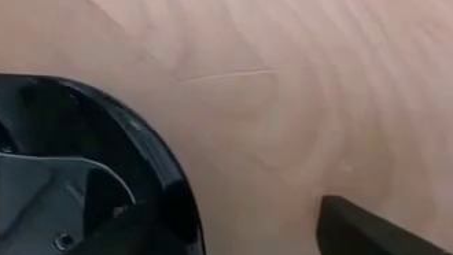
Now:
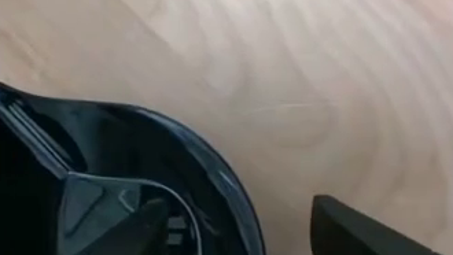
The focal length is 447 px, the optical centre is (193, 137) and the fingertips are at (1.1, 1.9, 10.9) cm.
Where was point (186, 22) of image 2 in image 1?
out of view
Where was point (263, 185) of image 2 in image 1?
[200, 157]
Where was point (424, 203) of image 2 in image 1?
[368, 172]
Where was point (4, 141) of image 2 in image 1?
out of view
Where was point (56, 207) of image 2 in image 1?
out of view
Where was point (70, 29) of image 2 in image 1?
out of view
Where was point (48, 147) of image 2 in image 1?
out of view
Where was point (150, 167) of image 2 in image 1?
[84, 145]
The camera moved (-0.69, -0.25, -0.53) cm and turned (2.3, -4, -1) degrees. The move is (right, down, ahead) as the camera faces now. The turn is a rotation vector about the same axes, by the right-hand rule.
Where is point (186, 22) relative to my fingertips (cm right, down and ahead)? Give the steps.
In image 1: out of view, so can't triangulate
Depth by eye ≈ 11.5 cm
Right of the camera = (x − centre x) × depth / focal length = (186 − 193) × 11.5 / 447 = -0.2 cm
Down from the camera = (y − centre y) × depth / focal length = (22 − 137) × 11.5 / 447 = -3.0 cm
Offset = (right, down, depth) − fingertips = (-0.2, -3.0, 11.5) − (1.1, 1.9, 10.9) = (-1.3, -4.9, 0.6) cm
Is that point where the fingertips would close? no
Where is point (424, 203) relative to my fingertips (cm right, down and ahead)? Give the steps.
In image 1: (368, 172)
Lens distortion: small
Without the rotation = (368, 172) rotated by (-2.3, 4, 1) degrees = (405, 195)
Parallax in x = 405 − 424 = -19 px
Pixels from centre = 405 − 193 = 212 px
Depth = (focal length × move right − pixels from centre × move ahead) / parallax = (447 × (-0.69) − 212 × (-0.53)) / (-19) = (-308.43 − (-112.36)) / (-19) = -196.07 / (-19) = 10.3 cm
Right of the camera = (x − centre x) × depth / focal length = (424 − 193) × 10.3 / 447 = 5.3 cm
Down from the camera = (y − centre y) × depth / focal length = (203 − 137) × 10.3 / 447 = 1.5 cm
Offset = (right, down, depth) − fingertips = (5.3, 1.5, 10.3) − (1.1, 1.9, 10.9) = (4.2, -0.4, -0.6) cm
Is that point where the fingertips would close? maybe
